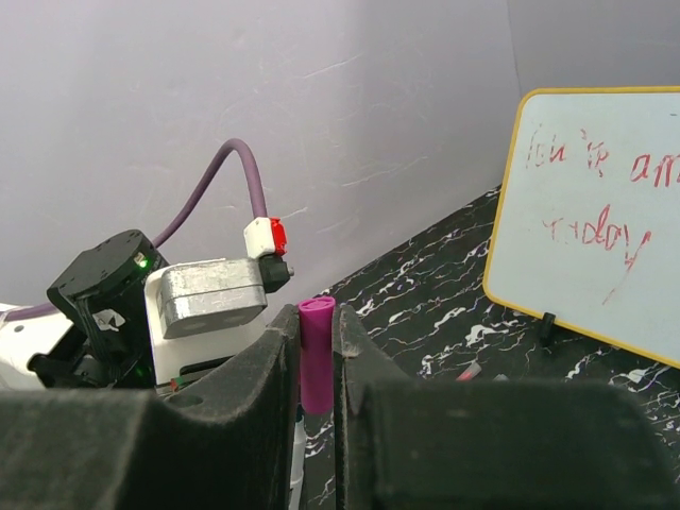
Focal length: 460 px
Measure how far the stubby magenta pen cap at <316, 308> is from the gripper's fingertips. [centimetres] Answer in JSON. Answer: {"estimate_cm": 0.6}
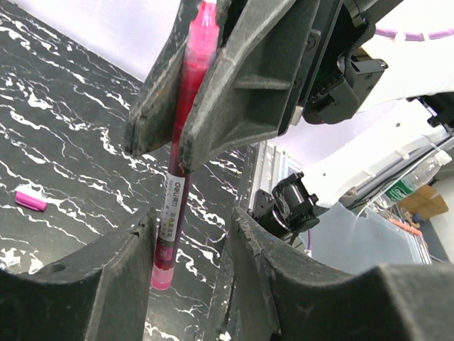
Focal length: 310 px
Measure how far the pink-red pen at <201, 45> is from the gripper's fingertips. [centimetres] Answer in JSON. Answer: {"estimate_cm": 7.9}
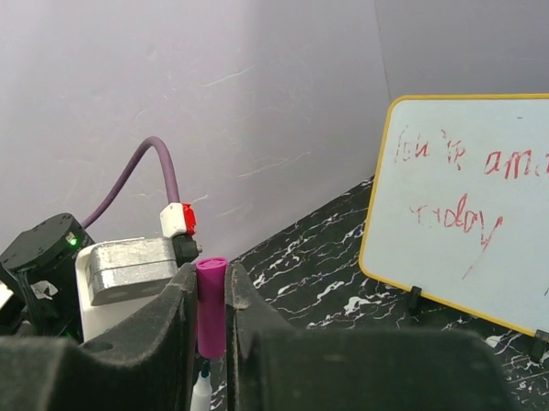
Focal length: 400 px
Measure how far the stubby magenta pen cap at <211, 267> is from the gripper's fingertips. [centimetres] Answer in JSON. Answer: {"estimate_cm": 0.7}
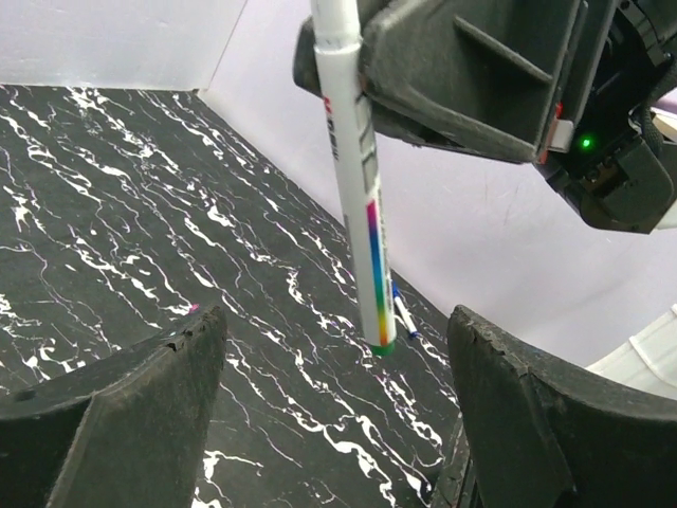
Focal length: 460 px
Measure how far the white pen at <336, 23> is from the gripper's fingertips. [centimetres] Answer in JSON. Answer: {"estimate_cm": 8.9}
